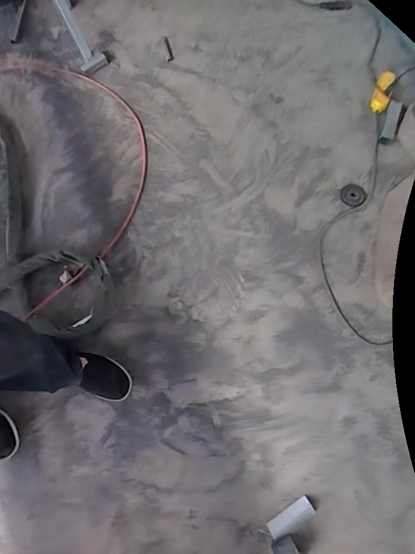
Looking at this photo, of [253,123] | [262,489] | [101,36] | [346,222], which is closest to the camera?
[262,489]

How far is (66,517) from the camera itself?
3.282ft

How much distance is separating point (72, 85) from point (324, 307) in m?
1.204

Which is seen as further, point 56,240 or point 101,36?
point 101,36

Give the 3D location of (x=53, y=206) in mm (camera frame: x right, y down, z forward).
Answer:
(-544, -249, 1284)

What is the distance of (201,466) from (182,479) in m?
0.062

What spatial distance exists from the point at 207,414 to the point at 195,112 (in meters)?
1.029

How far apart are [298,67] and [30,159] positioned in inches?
40.44

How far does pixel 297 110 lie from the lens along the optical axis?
4.198 ft

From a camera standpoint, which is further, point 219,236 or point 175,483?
point 219,236

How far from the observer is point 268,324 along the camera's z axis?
43.83 inches

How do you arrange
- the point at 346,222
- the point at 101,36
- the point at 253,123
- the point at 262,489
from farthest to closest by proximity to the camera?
1. the point at 101,36
2. the point at 253,123
3. the point at 346,222
4. the point at 262,489

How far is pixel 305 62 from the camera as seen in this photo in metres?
1.296

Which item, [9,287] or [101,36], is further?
[101,36]

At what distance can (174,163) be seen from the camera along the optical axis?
4.222 feet

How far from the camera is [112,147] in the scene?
1.323 m

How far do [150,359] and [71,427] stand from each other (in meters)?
0.296

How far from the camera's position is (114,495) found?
101.0 cm

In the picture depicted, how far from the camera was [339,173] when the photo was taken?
120.2 centimetres

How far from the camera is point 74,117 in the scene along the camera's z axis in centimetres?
137.3

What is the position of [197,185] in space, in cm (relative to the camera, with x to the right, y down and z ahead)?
(-3.6, -31.3, 125.4)

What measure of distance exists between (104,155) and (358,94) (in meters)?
0.935

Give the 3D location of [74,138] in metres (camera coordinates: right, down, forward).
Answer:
(-0.501, -0.519, 1.367)
